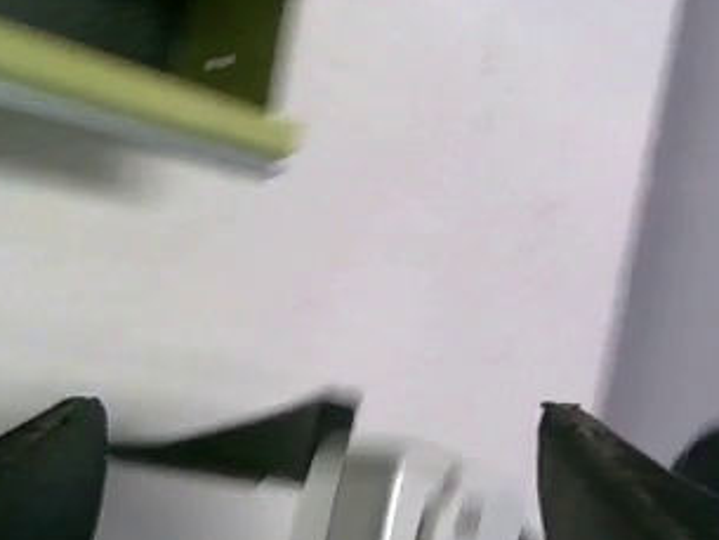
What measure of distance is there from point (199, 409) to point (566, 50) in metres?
0.38

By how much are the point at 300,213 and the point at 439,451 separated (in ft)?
0.67

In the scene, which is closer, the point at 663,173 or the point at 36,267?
the point at 36,267

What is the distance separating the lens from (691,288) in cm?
79.0

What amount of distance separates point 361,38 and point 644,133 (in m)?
0.38

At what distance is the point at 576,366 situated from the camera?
2.350ft

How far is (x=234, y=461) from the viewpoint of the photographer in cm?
27.7

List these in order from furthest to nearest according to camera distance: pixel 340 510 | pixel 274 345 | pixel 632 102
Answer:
pixel 632 102 > pixel 274 345 > pixel 340 510

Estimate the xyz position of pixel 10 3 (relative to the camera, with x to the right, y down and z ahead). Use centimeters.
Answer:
(-11.1, -8.4, 29.6)

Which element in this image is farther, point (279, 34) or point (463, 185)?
point (463, 185)

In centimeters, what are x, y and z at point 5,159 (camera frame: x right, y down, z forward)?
(-12.1, -3.8, 31.8)

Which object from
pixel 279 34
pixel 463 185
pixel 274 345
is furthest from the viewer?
pixel 463 185

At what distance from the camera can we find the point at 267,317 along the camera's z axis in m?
0.43

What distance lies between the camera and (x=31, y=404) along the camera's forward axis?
335mm

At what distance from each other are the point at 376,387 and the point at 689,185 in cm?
43.3

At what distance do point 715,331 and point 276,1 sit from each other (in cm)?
57.4

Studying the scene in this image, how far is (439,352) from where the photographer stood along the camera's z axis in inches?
21.85

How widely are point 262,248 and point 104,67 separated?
0.585ft

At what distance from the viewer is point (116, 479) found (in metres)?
0.37

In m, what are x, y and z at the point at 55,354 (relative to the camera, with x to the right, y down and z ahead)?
(-0.113, 0.032, 0.342)

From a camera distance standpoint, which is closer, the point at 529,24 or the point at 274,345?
the point at 274,345

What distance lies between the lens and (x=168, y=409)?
0.39 metres

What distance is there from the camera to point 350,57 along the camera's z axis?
1.496 ft
